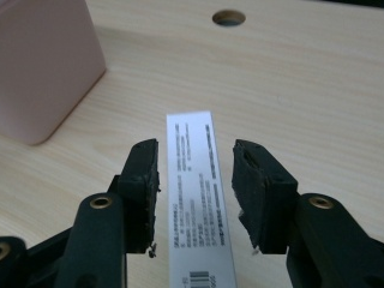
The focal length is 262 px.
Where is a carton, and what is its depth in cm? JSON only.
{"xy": [198, 198], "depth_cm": 13.1}
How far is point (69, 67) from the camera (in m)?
0.28
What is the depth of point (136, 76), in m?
0.33
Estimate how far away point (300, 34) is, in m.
0.35
